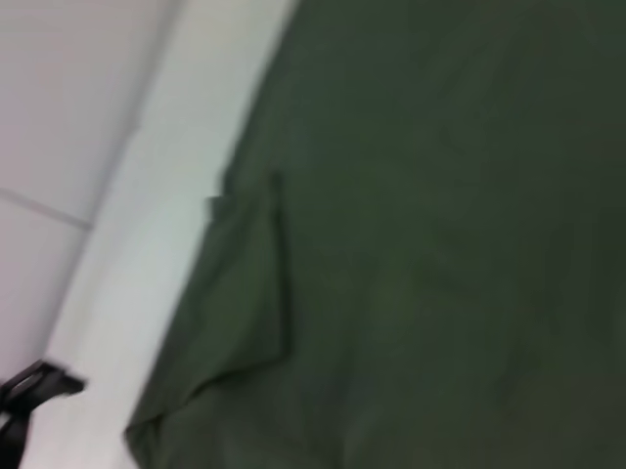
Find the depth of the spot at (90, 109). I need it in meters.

Roughly 0.853m

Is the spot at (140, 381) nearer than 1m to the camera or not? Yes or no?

Yes

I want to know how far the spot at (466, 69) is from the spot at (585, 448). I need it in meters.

Roughly 0.261m

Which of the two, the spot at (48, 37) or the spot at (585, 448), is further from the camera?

The spot at (48, 37)

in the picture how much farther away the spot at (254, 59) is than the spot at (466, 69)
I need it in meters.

Roughly 0.259m

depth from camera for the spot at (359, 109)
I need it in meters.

Roughly 0.491m

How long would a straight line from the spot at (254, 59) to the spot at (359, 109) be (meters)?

Roughly 0.236m

